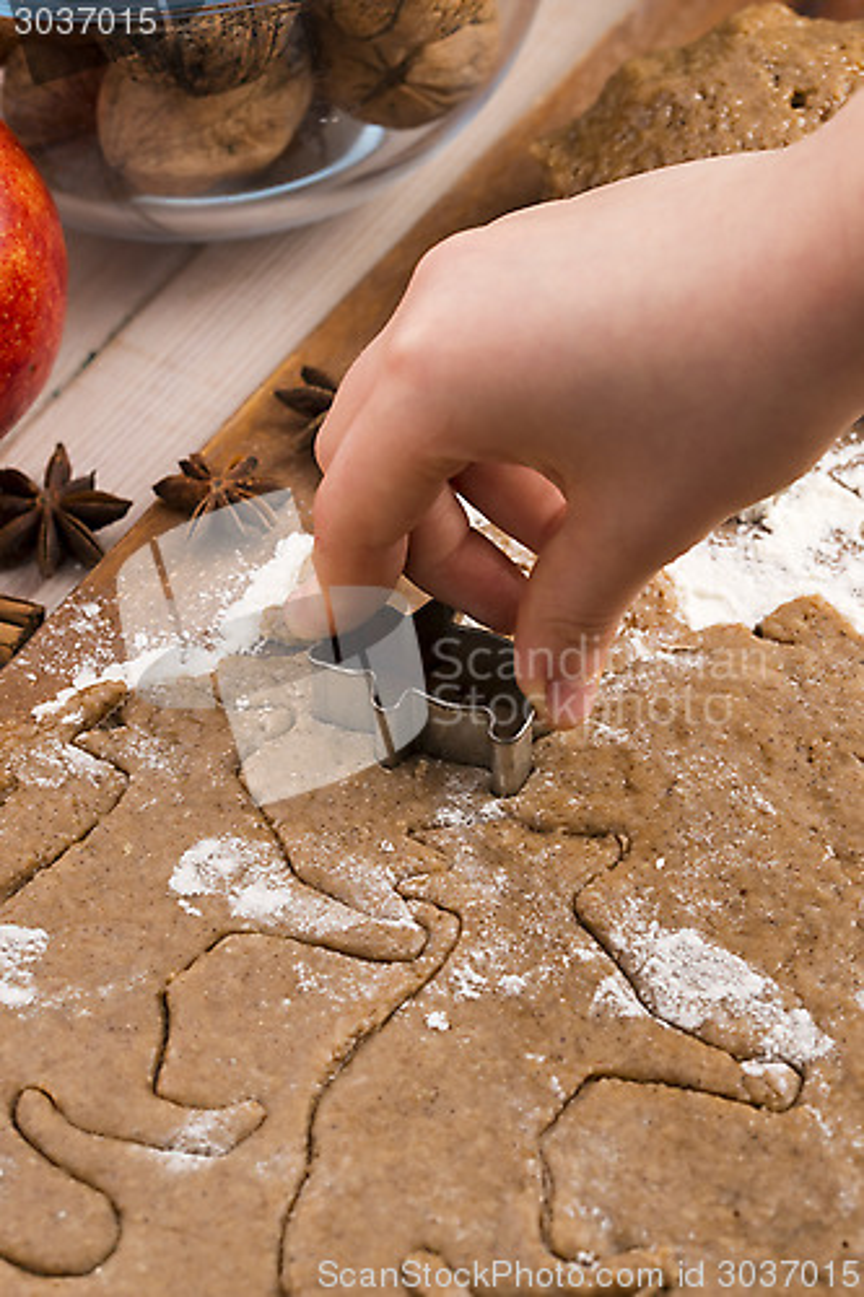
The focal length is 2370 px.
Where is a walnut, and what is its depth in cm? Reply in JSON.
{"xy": [198, 128], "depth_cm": 52.3}
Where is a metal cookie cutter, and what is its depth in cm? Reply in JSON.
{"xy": [429, 693], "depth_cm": 46.4}
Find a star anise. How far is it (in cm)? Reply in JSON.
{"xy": [219, 491], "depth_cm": 51.3}
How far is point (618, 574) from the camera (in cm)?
40.5
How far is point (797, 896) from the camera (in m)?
0.444
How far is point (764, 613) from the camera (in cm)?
49.7
